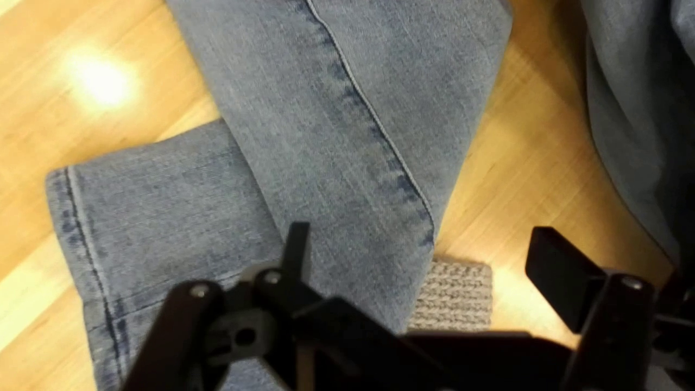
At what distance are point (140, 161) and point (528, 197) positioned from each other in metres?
0.231

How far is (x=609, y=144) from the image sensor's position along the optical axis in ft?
0.825

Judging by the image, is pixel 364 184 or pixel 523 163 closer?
pixel 364 184

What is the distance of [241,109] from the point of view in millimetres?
217

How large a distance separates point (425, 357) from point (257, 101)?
0.576 ft

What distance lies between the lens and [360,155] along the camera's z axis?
20.7 centimetres

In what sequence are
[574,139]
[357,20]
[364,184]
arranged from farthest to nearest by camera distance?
1. [574,139]
2. [357,20]
3. [364,184]

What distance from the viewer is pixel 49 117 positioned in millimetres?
222

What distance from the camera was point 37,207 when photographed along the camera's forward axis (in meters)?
0.216

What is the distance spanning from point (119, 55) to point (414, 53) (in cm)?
16.9

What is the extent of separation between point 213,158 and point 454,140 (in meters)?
0.132

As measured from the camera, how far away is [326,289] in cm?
19.0

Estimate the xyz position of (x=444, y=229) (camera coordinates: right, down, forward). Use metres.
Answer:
(0.059, 0.021, 0.243)

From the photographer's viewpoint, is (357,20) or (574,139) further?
(574,139)

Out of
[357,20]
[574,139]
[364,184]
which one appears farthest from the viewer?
[574,139]

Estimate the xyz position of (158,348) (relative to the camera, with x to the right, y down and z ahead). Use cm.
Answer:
(-4.0, 3.3, 8.5)

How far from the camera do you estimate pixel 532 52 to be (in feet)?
0.848

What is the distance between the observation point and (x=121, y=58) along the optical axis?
22.9cm

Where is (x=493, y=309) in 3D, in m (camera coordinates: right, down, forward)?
(0.088, 0.069, 0.243)

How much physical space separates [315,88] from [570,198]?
175mm

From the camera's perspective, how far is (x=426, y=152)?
20.7 cm

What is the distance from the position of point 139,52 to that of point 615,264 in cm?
31.9
